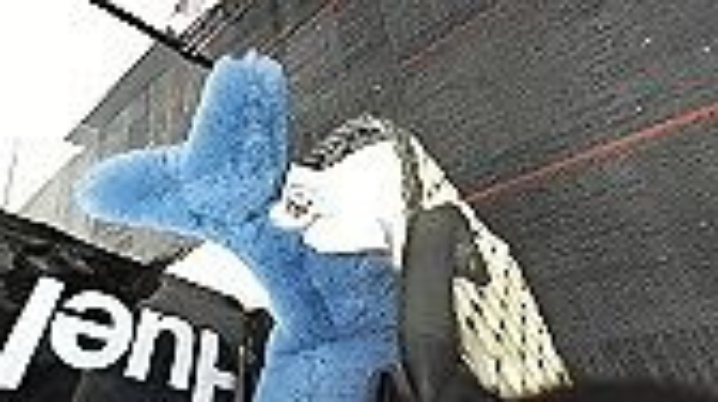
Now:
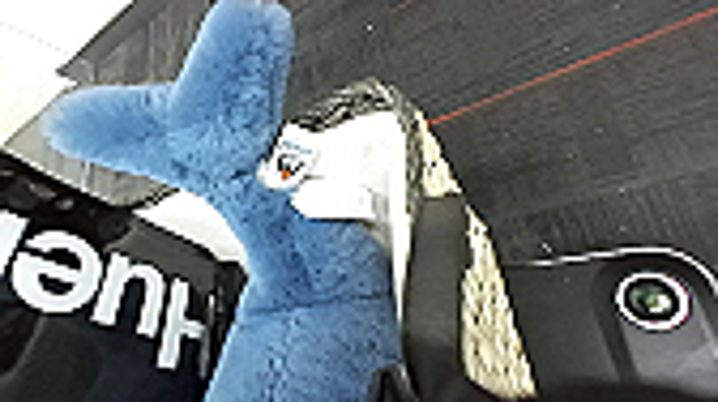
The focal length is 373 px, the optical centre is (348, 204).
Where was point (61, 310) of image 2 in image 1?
[97, 365]
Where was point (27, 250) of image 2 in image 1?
[63, 310]
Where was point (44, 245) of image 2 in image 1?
[79, 305]
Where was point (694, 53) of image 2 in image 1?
out of view
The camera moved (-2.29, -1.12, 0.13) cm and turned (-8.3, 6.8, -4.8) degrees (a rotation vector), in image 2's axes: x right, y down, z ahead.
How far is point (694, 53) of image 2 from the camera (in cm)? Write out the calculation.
Match in image 1: out of view, so can't triangulate
Estimated depth ~ 59.5 cm
